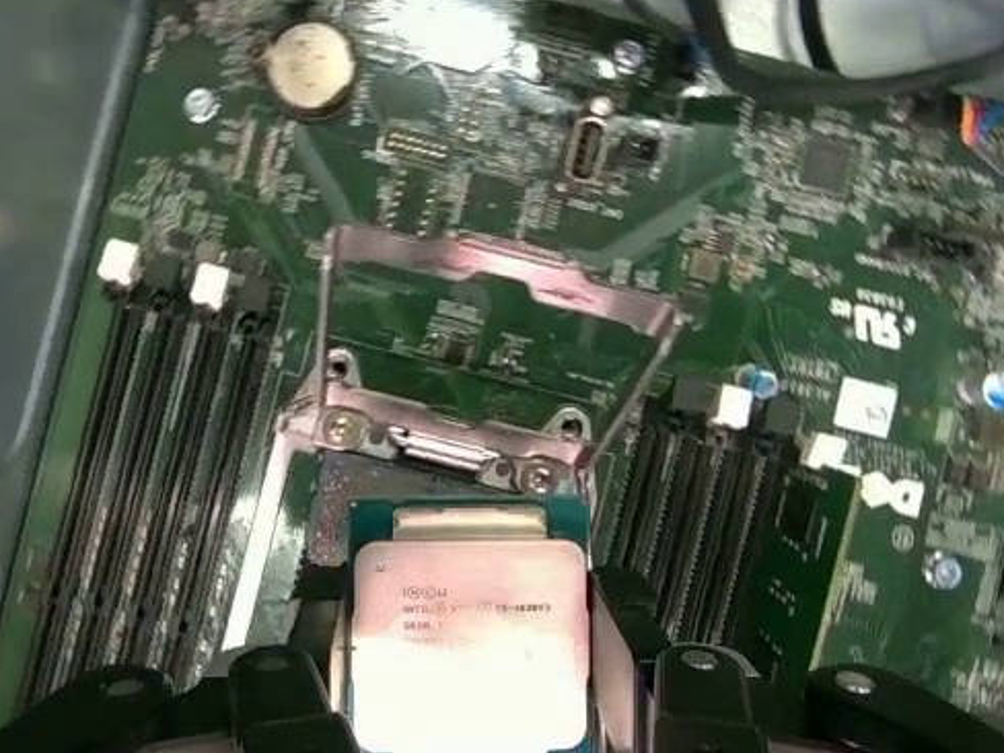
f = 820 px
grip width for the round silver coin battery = 0.02 meters.
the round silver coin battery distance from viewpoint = 0.19 meters.
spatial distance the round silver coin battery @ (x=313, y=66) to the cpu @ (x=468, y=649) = 0.13 meters.
